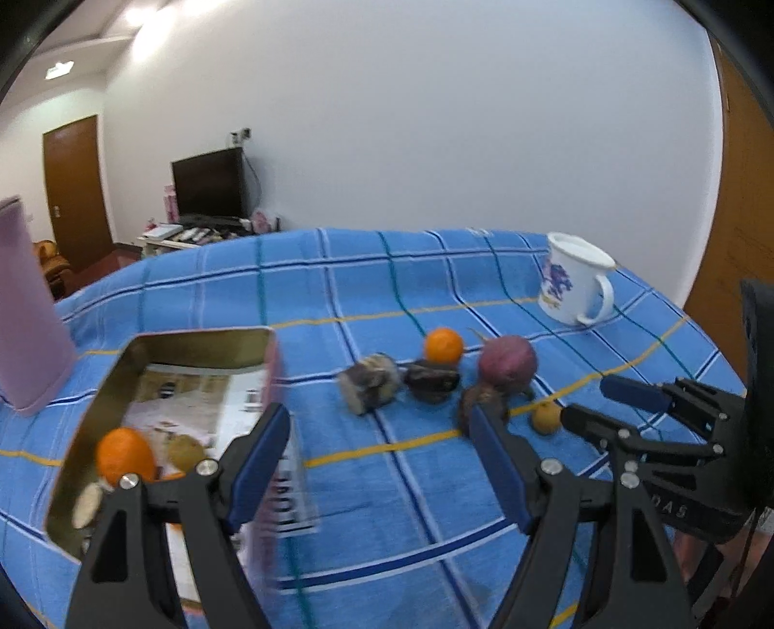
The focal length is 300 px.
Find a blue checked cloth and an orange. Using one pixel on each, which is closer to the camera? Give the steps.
Blue checked cloth: pixel (412, 542), depth: about 13.3 cm
Orange: pixel (444, 346), depth: about 23.8 cm
Depths: 13.3 < 23.8
Closer: blue checked cloth
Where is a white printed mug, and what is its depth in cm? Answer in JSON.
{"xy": [576, 267], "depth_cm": 28.3}
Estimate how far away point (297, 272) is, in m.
0.326
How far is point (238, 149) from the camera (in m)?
1.265
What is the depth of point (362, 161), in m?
1.221
